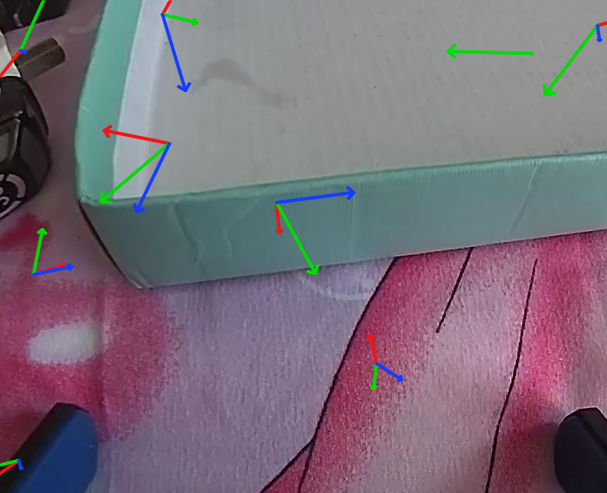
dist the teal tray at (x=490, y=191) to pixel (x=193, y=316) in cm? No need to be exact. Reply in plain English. ~7 centimeters
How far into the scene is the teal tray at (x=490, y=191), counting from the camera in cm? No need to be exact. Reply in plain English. Maybe 10 centimeters.
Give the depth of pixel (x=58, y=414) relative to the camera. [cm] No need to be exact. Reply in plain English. Roughly 10 centimeters.
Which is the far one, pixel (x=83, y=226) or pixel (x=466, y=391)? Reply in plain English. Pixel (x=83, y=226) is the more distant one.
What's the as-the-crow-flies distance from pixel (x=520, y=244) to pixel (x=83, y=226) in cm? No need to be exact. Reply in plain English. Approximately 11 centimeters.
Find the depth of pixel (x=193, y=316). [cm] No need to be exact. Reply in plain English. I'd say 12 centimeters.
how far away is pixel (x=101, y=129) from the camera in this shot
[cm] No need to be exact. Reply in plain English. It's 11 centimeters away.
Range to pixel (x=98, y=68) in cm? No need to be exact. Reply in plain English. Around 12 centimeters.
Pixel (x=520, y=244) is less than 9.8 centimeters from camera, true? no
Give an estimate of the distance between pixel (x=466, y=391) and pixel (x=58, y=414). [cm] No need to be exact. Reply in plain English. It comes to 8 centimeters.
